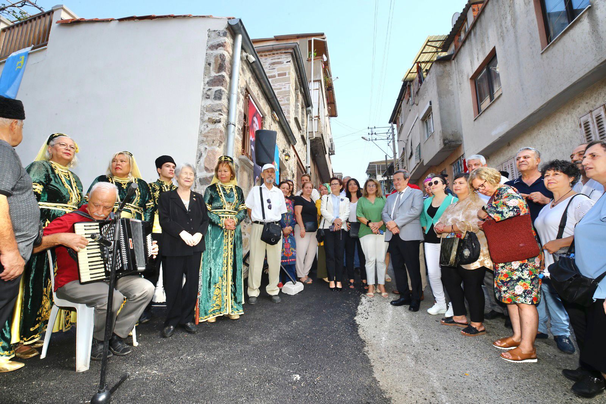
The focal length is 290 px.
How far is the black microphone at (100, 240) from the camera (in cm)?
201.8
